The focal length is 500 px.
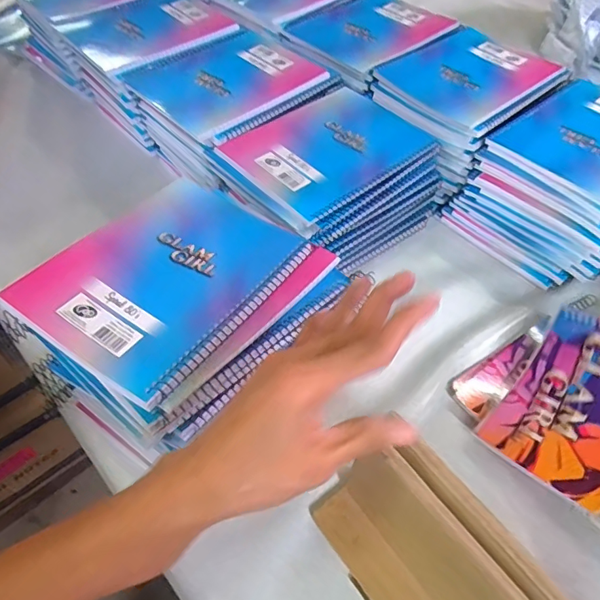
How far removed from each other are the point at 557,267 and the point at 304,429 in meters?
0.42

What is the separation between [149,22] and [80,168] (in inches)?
8.60

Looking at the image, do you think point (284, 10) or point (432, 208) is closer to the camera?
point (432, 208)

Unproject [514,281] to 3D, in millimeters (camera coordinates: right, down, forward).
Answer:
(244, -20, 564)

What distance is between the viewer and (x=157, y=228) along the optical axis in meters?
0.42

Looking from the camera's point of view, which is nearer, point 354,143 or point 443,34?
point 354,143

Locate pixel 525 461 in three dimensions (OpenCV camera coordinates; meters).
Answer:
(0.185, 0.132, 0.406)

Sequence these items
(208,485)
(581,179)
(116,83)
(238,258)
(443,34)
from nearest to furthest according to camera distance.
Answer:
(208,485), (238,258), (581,179), (116,83), (443,34)

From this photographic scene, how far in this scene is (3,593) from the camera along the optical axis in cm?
25.2

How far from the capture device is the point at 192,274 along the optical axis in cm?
40.2

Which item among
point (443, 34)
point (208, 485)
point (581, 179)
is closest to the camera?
point (208, 485)

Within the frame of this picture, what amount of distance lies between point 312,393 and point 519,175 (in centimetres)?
42.0

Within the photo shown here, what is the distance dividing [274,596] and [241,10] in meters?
0.76

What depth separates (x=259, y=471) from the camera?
0.769 ft

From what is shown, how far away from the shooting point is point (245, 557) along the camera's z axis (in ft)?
1.23

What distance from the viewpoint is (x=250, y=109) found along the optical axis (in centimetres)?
56.9

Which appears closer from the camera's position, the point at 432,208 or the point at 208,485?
the point at 208,485

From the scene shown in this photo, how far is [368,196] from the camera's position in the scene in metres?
0.51

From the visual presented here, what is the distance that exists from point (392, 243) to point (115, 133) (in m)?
0.44

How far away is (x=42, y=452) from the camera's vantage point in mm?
1000

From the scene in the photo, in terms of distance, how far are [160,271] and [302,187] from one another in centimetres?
17.2

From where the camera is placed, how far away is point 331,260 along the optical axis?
0.43 metres

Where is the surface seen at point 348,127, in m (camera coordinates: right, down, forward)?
(0.055, -0.195, 0.560)
